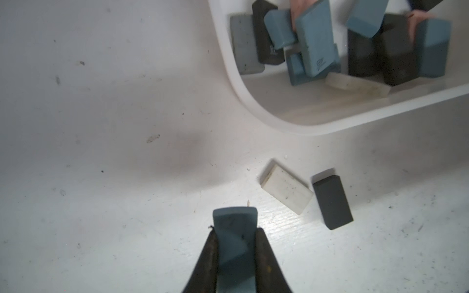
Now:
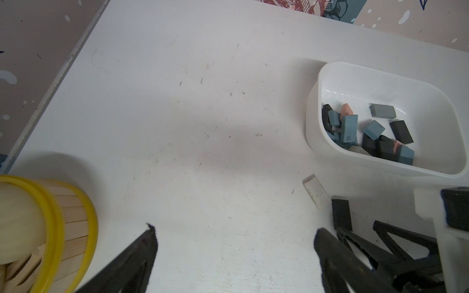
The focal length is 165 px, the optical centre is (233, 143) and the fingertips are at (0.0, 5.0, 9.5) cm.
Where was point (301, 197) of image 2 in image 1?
[266, 205]
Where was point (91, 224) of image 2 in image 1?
out of view
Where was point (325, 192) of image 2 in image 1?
[300, 181]
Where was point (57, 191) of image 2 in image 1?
out of view
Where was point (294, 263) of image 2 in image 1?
out of view
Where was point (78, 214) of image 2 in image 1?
out of view
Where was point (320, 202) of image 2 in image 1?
[295, 205]
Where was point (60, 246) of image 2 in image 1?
out of view
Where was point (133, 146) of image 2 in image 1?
out of view
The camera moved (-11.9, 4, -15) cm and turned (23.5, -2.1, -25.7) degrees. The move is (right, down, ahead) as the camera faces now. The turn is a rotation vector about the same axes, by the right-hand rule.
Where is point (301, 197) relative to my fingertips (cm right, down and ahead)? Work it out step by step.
In image 1: (266, 205)
Lens distortion: small
With the camera's turn undone = (266, 205) rotated by (-23.5, 2.1, 25.7) degrees = (225, 315)
Disparity in y = 315 - 197 = 118 px
Pixels from centre = 315 - 143 = 172 px
Depth = (focal length * move down - pixels from centre * move ahead) / disparity = (165 * 4 - 172 * (-15)) / 118 = (660 - (-2580)) / 118 = 3240 / 118 = 27.5 cm
Right of the camera: about 11.4 cm
Down from the camera: about 8.5 cm
From the fingertips = (right, down, depth) - fingertips = (11.4, 8.5, 27.5) - (0.0, 5.0, 9.5) = (11.4, 3.5, 18.0) cm
Would closing now pinch that exact spot? no
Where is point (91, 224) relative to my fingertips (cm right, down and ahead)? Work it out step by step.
In image 1: out of view, so can't triangulate
Depth: about 22.3 cm
Right of the camera: about -19.2 cm
Down from the camera: about 10.3 cm
From the fingertips = (right, down, depth) - fingertips = (-19.2, 10.3, 22.3) - (0.0, 5.0, 9.5) = (-19.2, 5.3, 12.8) cm
Would closing now pinch that exact spot? no
